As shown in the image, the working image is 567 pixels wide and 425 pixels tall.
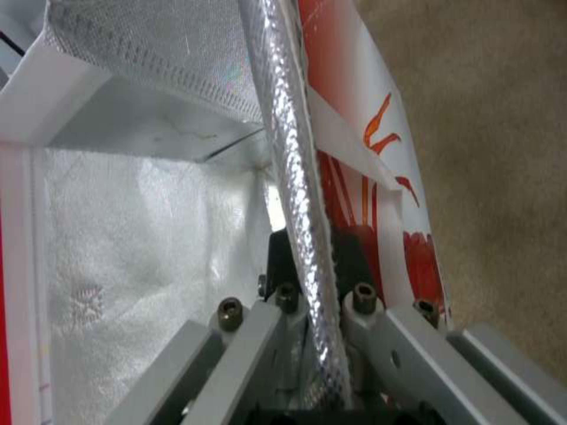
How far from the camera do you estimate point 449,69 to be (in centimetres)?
73.4

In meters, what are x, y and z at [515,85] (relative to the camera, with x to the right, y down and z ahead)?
(0.531, -0.225, 0.664)

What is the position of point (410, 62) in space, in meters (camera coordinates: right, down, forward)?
(0.337, -0.310, 0.779)

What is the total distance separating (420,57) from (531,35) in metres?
0.245

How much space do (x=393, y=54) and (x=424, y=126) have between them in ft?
0.691

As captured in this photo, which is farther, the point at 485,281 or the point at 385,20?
the point at 385,20

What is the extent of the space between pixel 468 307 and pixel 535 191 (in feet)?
0.762

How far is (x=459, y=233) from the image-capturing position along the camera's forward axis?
0.591 metres

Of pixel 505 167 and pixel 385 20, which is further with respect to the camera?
pixel 385 20

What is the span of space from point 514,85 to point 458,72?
119 millimetres

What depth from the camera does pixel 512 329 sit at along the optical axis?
0.509 metres

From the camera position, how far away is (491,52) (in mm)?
714

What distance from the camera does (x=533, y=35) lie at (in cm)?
69.4

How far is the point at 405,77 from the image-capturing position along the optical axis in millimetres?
768

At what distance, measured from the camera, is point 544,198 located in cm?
56.6

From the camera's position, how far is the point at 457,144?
65.8 cm

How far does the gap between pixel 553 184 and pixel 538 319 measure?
214 millimetres

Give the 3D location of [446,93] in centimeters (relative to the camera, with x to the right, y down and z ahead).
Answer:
(39.8, -22.7, 71.3)

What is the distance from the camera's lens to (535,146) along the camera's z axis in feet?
1.984

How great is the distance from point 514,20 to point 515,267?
50.0cm
